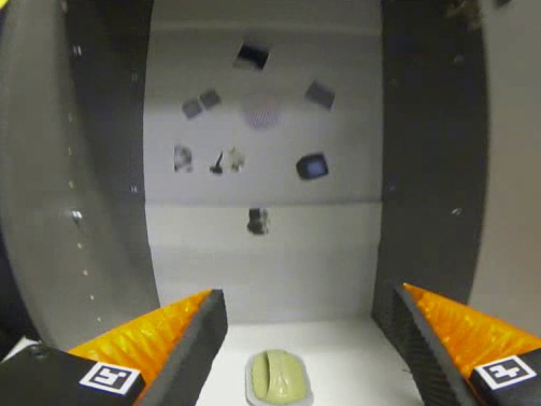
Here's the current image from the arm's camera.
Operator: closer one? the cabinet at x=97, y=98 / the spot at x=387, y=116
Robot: the cabinet at x=97, y=98
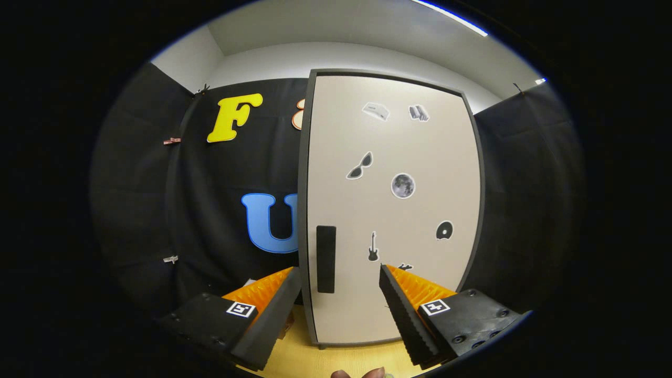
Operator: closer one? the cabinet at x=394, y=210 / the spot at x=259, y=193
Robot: the cabinet at x=394, y=210
